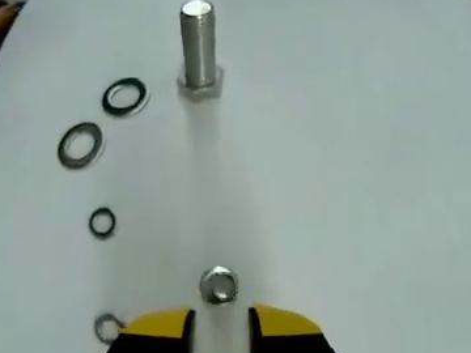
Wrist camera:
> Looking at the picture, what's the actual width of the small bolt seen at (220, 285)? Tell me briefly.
That'd be about 1.9 cm.
